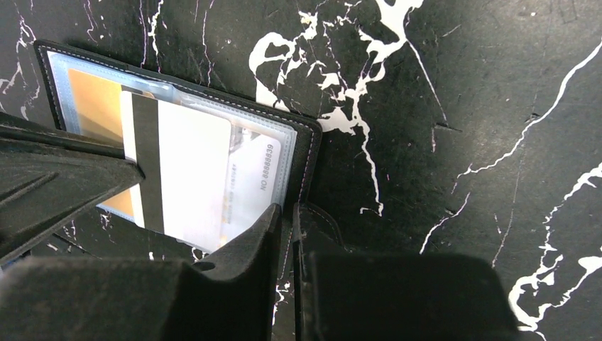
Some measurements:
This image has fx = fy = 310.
[request] If the wrist rolled 180 degrees so the camera is upside down, would the white card at 192,170 show up to the right or left of the tan card at 96,106?
[reply] left
[request] Would moving the gripper leftward in the image take it from the white card at 192,170 toward the tan card at 96,106?
[reply] yes
[request] After a quarter turn clockwise of the image, which of the white card at 192,170 or the tan card at 96,106 lies closer to the right edge?
[reply] the tan card
